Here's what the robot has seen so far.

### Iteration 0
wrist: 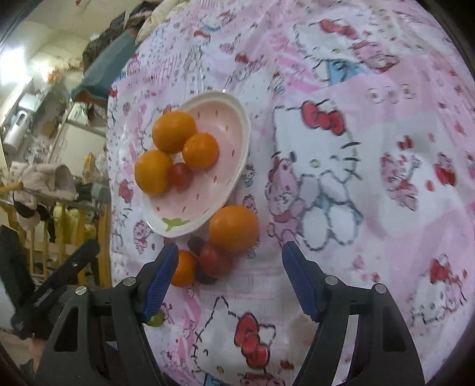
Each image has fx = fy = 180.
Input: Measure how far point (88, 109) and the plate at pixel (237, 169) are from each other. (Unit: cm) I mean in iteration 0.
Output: About 86.3 centimetres.
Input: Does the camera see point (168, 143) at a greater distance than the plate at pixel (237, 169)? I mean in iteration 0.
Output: Yes.

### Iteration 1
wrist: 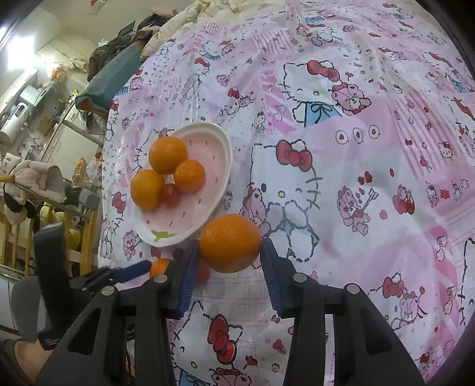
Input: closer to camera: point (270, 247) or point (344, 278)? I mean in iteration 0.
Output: Pretty sure it's point (344, 278).
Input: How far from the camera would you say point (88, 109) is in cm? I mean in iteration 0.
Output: Around 57.9 centimetres.
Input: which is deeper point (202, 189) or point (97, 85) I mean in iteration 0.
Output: Point (97, 85), by depth.
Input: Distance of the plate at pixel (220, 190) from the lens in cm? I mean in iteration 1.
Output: Roughly 20.4 centimetres.
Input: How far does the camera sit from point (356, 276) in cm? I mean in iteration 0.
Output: I'd estimate 10.1 centimetres.
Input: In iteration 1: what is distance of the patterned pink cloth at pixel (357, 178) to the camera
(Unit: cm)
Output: 15.1 centimetres or so.
